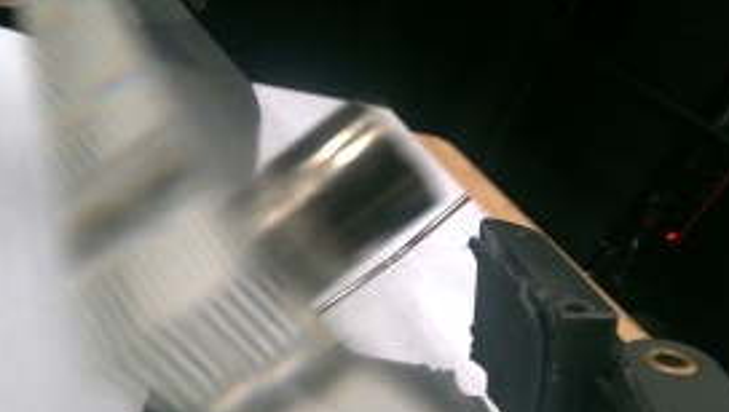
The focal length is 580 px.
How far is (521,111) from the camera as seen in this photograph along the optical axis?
1577 mm

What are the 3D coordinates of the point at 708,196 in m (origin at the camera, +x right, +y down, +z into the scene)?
(1.088, -0.028, 1.870)

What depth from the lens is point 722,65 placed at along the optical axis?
59.77 inches

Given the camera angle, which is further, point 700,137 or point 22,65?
point 700,137

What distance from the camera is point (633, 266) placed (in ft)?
6.254

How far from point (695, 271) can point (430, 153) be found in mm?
1515

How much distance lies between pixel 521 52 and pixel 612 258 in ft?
2.526

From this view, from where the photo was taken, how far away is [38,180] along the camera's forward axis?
32.7cm

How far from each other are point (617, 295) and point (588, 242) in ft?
1.192

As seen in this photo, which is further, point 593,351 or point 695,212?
point 695,212

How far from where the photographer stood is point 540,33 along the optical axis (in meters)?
1.451

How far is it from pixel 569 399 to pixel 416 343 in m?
0.279

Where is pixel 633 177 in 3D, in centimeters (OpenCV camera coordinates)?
(71.9, -7.4, 158.1)

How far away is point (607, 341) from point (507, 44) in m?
1.446

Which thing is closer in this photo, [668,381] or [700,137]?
[668,381]

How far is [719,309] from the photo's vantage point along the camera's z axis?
1695 millimetres

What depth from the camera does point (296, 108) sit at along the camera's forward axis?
0.572 m

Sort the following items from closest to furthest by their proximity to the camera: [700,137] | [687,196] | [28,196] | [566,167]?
[28,196] → [700,137] → [566,167] → [687,196]

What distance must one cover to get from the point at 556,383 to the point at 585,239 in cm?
172.4

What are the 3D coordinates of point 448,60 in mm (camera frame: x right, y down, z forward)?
(193, -334, 1361)

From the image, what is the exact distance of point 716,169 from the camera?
184.8cm

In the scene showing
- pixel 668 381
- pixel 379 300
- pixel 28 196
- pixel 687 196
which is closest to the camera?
pixel 668 381

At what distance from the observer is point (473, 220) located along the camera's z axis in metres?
0.527
